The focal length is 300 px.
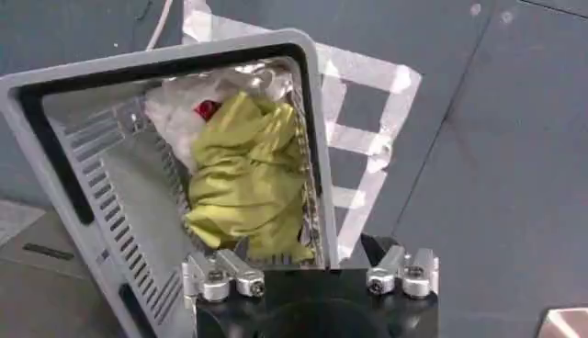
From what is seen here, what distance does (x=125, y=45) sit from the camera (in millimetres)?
428

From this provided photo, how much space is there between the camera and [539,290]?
0.759 meters

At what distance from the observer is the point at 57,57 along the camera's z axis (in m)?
0.436

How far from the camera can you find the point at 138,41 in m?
0.427

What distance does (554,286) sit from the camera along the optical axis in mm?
753
